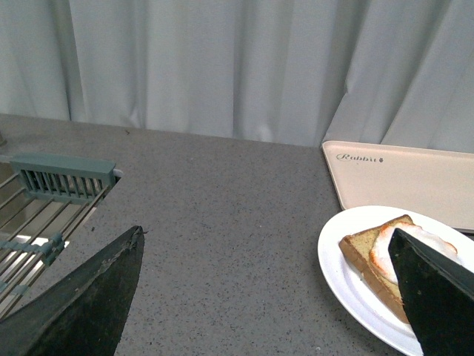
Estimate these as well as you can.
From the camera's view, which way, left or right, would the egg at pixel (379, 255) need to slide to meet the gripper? Left.
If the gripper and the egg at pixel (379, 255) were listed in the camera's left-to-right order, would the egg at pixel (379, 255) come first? No.
